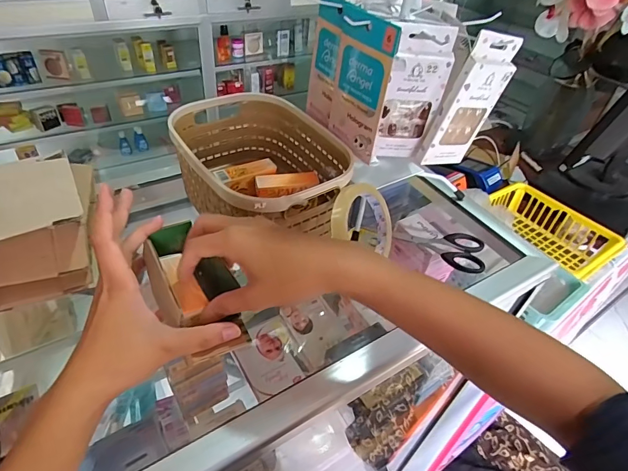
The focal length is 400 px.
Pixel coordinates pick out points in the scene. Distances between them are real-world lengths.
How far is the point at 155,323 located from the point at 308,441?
42.83 inches

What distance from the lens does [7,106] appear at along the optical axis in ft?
4.942

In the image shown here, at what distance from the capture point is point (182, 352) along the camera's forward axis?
0.294 metres

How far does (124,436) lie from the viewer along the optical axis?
41.5 cm

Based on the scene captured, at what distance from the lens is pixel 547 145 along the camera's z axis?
114.8cm

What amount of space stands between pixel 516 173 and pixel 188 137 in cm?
92.0

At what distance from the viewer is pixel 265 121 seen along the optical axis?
54.9cm

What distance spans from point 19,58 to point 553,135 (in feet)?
5.790

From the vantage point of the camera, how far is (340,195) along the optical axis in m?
0.416

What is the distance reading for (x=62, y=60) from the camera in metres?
1.491

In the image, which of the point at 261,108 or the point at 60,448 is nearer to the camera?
the point at 60,448

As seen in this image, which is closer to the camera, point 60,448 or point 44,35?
point 60,448

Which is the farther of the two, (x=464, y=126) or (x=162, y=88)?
(x=162, y=88)

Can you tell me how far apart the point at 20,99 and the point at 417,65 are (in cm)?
167.3

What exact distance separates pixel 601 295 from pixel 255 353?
825 millimetres

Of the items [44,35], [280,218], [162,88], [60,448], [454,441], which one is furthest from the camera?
[162,88]

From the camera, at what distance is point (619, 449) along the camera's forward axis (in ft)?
0.793

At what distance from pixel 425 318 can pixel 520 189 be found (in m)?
0.761

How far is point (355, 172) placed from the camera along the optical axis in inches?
21.67

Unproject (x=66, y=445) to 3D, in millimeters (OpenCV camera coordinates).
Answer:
(-155, 131, 252)

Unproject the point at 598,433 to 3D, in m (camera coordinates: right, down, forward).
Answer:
(0.179, 0.125, 0.254)

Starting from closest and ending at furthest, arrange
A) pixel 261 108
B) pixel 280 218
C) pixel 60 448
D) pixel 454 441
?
1. pixel 60 448
2. pixel 280 218
3. pixel 261 108
4. pixel 454 441

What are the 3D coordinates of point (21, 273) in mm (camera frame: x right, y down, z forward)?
(-259, 34, 357)
